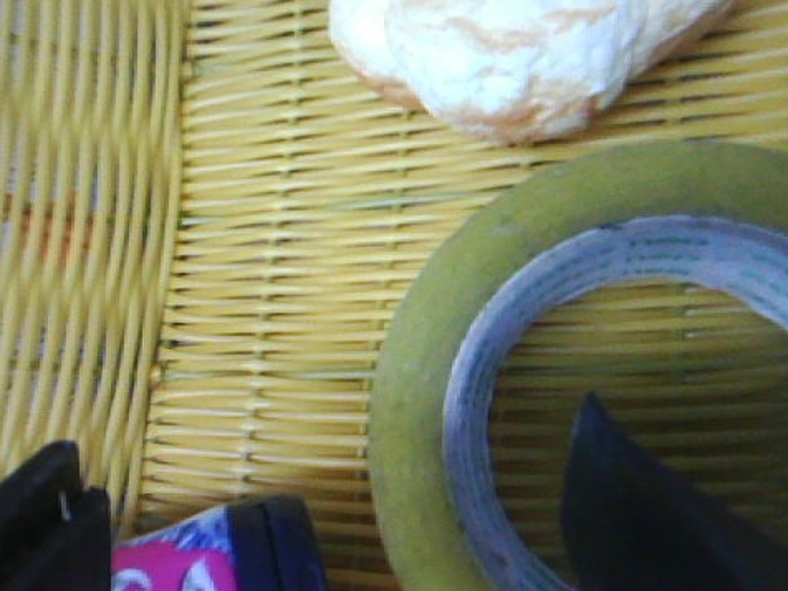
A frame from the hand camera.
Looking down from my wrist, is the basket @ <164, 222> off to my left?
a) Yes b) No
a

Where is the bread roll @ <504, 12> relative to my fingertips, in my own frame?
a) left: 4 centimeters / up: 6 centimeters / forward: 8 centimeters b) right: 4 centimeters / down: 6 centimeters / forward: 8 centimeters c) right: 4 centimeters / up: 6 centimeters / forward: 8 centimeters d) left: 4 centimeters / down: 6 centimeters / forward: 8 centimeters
c

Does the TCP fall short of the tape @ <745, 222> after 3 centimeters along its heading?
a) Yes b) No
a

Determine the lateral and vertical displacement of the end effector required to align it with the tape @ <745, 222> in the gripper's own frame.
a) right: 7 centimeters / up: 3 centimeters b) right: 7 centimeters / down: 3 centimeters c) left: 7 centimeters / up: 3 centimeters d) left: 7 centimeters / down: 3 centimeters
a

